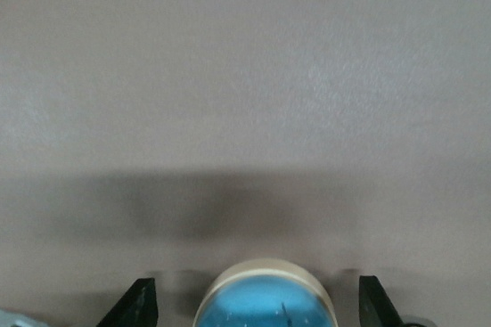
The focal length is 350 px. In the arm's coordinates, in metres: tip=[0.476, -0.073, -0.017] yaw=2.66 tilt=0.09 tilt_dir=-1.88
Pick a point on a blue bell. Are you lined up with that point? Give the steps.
Blue bell: at (263, 321)
Going straight down, the gripper lands at: (257, 283)
Offset right in the picture: about 0.005 m
Offset up in the picture: about 0.001 m
Picture right, in the arm's axes = (cos(yaw), sin(yaw)) = (cos(2.66), sin(2.66)) = (-0.886, 0.463)
Picture up, in the arm's axes = (-sin(yaw), cos(yaw)) = (-0.463, -0.886)
Move = offset right * picture right + offset up * picture up = 0.005 * (-0.886, 0.463) + 0.001 * (-0.463, -0.886) = (-0.005, 0.001) m
Goal = tip + move = (0.476, -0.073) + (-0.005, 0.001) = (0.471, -0.072) m
Distance to move = sqrt((-0.005)^2 + 0.001^2) = 0.005 m
Lined up (within 0.02 m)? 0.005 < 0.02, so yes
